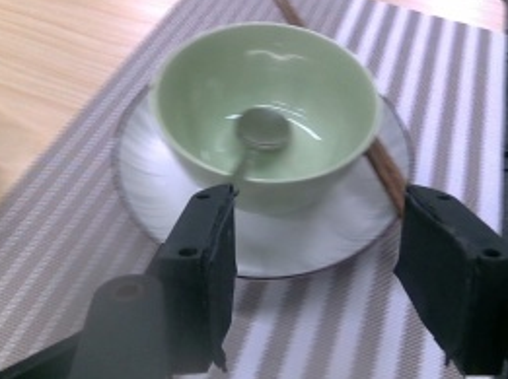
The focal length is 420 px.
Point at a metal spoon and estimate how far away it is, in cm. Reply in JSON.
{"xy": [263, 127], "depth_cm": 26.9}
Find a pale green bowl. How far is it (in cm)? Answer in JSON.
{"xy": [257, 63], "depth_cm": 26.8}
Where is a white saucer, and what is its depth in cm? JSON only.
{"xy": [294, 243], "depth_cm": 23.5}
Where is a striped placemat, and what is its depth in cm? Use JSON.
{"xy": [335, 356], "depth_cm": 22.1}
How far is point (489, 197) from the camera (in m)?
0.286
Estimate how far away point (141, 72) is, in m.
0.334
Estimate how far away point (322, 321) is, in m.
0.231
